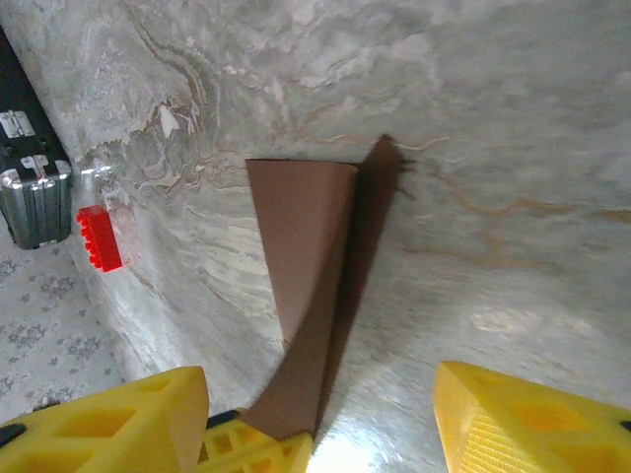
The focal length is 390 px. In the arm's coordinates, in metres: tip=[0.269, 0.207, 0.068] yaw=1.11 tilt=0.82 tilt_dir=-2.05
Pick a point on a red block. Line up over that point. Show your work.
Red block: pixel (97, 232)
Spot straight below the gripper: (440, 296)
Error right in the picture ≈ -0.357 m
Error up in the picture ≈ -0.079 m (as if seen from straight overhead; perspective puts the point's pixel above the landing spot)
Picture right, in the arm's axes = (cos(yaw), sin(yaw)) = (cos(1.11), sin(1.11)) = (0.445, 0.896)
Picture up, in the arm's axes = (-sin(yaw), cos(yaw)) = (-0.896, 0.445)
Move = error right × picture right + error up × picture up = -0.357 × (0.445, 0.896) + (-0.079) × (-0.896, 0.445) = (-0.088, -0.355) m
Target = tip + move = (0.269, 0.207) + (-0.088, -0.355) = (0.181, -0.148) m
Distance to move = √((-0.088)² + (-0.355)²) = 0.366 m
Lined up before the move (within 0.02 m)? 0.366 ≥ 0.02, so no
